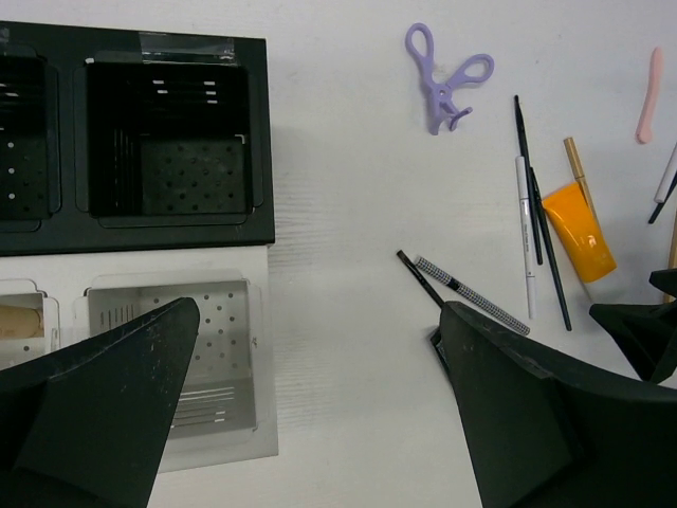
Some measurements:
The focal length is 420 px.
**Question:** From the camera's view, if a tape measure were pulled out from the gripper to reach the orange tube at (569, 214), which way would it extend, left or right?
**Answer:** right

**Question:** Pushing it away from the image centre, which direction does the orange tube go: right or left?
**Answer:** right

